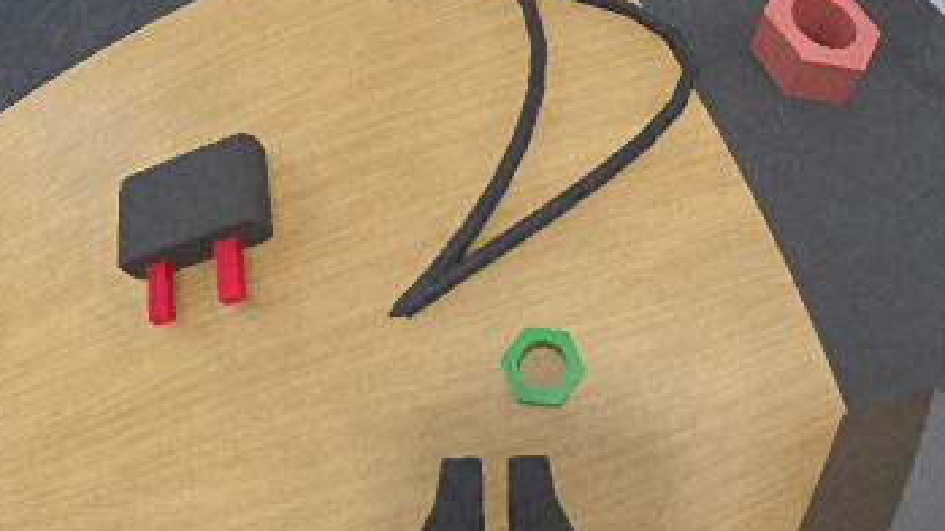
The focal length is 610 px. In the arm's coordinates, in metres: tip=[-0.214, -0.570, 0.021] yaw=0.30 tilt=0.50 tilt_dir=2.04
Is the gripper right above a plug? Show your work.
Plug: pixel (196, 218)
Going straight down, the gripper lands at: (501, 491)
Offset right in the picture ≈ -0.074 m
Offset up in the picture ≈ 0.066 m
Picture right, in the arm's axes = (cos(yaw), sin(yaw)) = (cos(0.30), sin(0.30)) = (0.955, 0.296)
Picture up, in the arm's axes = (-sin(yaw), cos(yaw)) = (-0.296, 0.955)
Move = offset right × picture right + offset up × picture up = -0.074 × (0.955, 0.296) + 0.066 × (-0.296, 0.955) = (-0.090, 0.041) m
New position = tip + move = (-0.214, -0.570) + (-0.090, 0.041) = (-0.304, -0.529) m
Distance to move = √((-0.090)² + 0.041²) = 0.099 m
Lined up (within 0.02 m)? 0.099 ≥ 0.02, so no
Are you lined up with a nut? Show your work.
Nut: pixel (542, 345)
Going straight down, the gripper lands at: (501, 491)
Offset right in the picture ≈ 0.011 m
Offset up in the picture ≈ 0.031 m
Picture right, in the arm's axes = (cos(yaw), sin(yaw)) = (cos(0.30), sin(0.30)) = (0.955, 0.296)
Picture up, in the arm's axes = (-sin(yaw), cos(yaw)) = (-0.296, 0.955)
Move = offset right × picture right + offset up × picture up = 0.011 × (0.955, 0.296) + 0.031 × (-0.296, 0.955) = (0.001, 0.033) m
New position = tip + move = (-0.214, -0.570) + (0.001, 0.033) = (-0.213, -0.537) m
Distance to move = √(0.001² + 0.033²) = 0.033 m
Lined up (within 0.02 m)? 0.033 ≥ 0.02, so no
